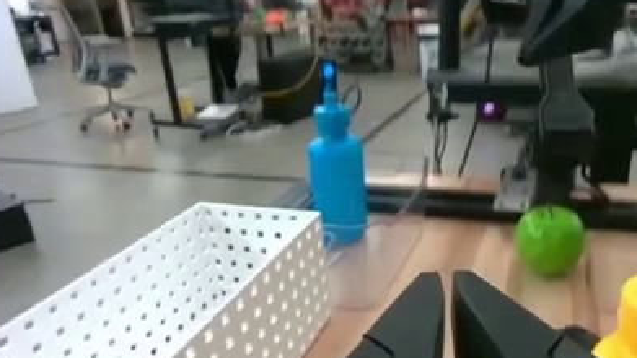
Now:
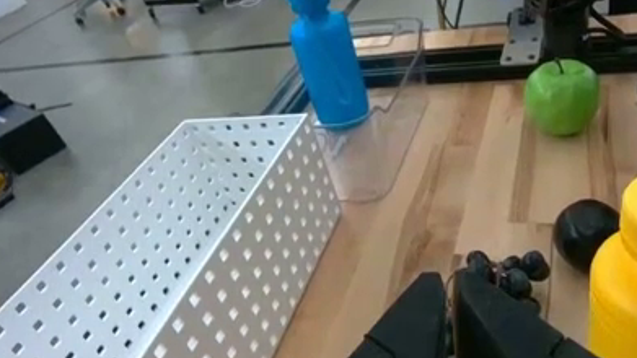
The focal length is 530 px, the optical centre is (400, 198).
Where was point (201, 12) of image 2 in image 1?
[203, 138]
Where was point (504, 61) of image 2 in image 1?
[496, 205]
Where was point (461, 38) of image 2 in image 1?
[458, 182]
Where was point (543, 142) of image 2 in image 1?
[530, 280]
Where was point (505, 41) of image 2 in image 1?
[498, 190]
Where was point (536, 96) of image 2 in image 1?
[527, 235]
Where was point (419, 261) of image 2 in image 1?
out of view
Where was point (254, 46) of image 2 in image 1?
[248, 176]
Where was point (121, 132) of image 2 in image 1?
[95, 235]
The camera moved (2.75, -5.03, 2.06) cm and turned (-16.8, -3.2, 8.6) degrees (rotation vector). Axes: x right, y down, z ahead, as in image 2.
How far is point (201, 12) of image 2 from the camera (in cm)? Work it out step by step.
Match in image 1: (203, 138)
Lens distortion: small
Without the rotation = (203, 138) rotated by (16.8, 3.2, -8.6) degrees = (204, 5)
Disparity in y = 5 - 12 = -7 px, too small to triangulate
Depth ~ 425.5 cm
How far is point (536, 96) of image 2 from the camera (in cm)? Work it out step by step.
Match in image 1: (527, 235)
Lens distortion: small
Without the rotation = (527, 235) rotated by (16.8, 3.2, -8.6) degrees = (555, 54)
Disparity in y = 54 - 96 = -42 px
Pixels from centre = 54 - 198 = -144 px
Depth = (focal length * move down - pixels from centre * move ahead) / disparity = (530 * (-5.03) - (-144) * 2.06) / (-42) = (-2665.9 - (-296.64)) / (-42) = -2369.26 / (-42) = 56.4 cm
